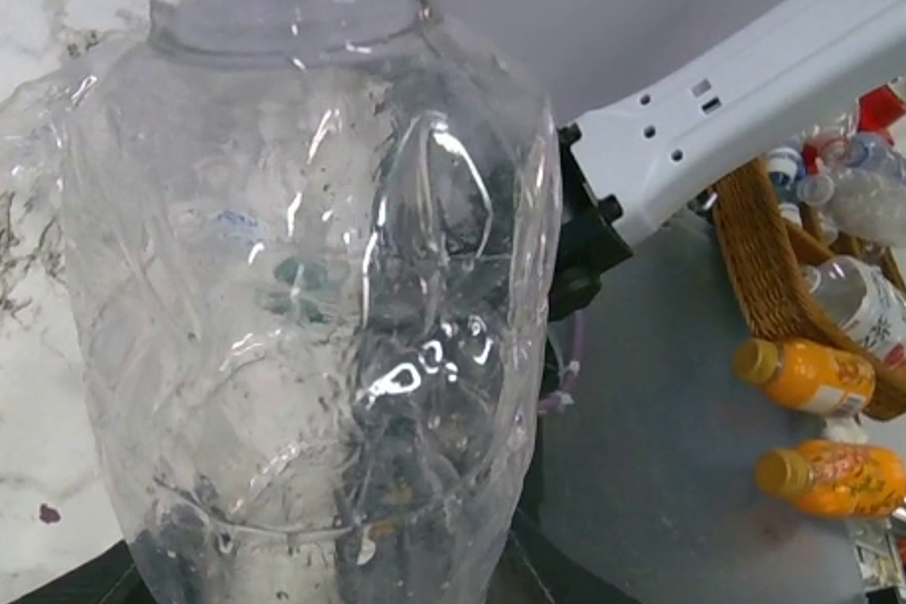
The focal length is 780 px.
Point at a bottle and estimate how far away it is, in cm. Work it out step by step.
Position in the image: (804, 376)
Endpoints: (735, 358), (871, 392)
Size in the image = √((871 - 735)² + (392 - 358)²) = 140 px
True size ≈ 12.3 cm
Depth = focal length · true size / size in the image = 780 · 12.3 / 140 = 68.5 cm
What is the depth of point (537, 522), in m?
0.494
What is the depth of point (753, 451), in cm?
67.6
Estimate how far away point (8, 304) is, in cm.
36.6
